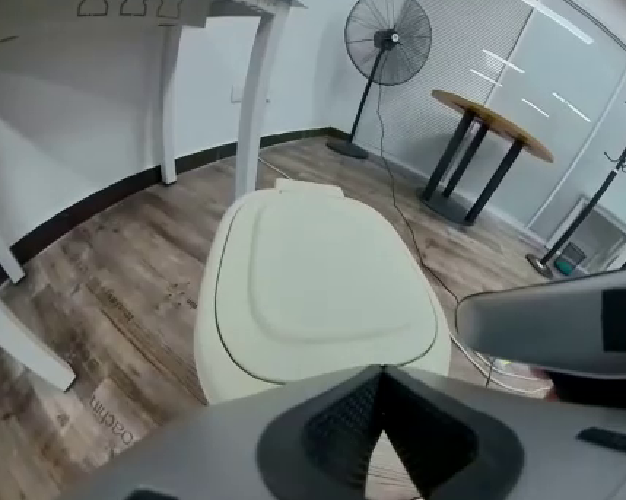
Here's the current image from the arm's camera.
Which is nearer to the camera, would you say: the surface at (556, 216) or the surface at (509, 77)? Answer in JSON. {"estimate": "surface at (509, 77)"}
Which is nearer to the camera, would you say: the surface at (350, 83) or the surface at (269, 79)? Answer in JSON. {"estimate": "surface at (269, 79)"}
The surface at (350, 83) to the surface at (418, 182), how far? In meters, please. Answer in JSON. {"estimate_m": 1.18}
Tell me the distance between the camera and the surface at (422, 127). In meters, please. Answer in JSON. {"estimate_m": 1.77}
